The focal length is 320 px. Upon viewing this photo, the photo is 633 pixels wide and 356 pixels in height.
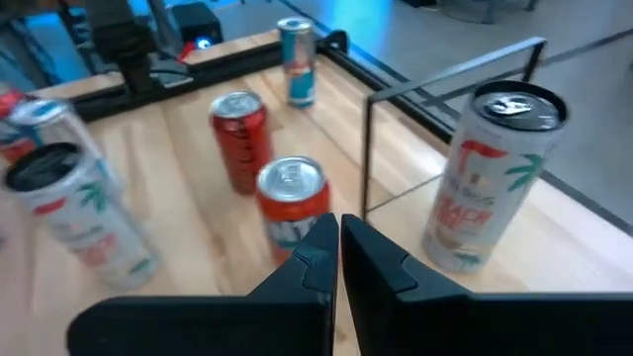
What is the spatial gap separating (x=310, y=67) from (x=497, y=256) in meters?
0.377

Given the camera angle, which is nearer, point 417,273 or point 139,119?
point 417,273

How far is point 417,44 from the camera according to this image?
2.582m

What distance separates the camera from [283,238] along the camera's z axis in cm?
27.4

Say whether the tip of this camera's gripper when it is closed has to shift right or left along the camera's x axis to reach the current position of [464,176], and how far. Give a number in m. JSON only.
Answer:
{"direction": "right", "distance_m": 0.089}

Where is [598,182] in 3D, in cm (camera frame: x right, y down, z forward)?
(131.1, 3.1, 147.1)

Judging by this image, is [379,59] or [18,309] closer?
[18,309]

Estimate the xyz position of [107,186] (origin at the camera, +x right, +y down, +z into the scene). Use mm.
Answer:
(-180, 9, 275)

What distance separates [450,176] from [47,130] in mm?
399

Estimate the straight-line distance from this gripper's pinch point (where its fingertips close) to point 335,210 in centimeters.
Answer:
28.8

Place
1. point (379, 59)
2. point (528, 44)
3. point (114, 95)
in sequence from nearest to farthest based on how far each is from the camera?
point (528, 44) < point (114, 95) < point (379, 59)

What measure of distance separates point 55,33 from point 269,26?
1666 mm

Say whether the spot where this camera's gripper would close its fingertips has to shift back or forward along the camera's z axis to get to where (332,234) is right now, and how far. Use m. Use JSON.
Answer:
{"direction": "back", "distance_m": 0.023}

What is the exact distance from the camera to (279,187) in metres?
0.259

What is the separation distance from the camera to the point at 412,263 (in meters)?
0.070

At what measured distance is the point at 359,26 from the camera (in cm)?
291.2

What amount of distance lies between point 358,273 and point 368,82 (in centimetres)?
55.8

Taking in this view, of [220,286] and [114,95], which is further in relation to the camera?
[114,95]

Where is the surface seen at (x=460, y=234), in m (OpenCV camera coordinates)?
(0.112, 0.046, 0.248)

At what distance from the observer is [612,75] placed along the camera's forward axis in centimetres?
209.5

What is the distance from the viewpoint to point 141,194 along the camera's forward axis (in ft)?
1.415

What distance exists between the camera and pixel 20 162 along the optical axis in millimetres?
247

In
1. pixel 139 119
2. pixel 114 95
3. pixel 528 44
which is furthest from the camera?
pixel 114 95

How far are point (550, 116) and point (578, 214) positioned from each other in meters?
0.201

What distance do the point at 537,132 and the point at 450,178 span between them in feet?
0.216

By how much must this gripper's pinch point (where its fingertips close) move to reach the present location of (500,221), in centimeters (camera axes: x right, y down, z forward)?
(12.2, 1.4, 11.9)

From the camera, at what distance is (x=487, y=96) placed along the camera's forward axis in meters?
0.201
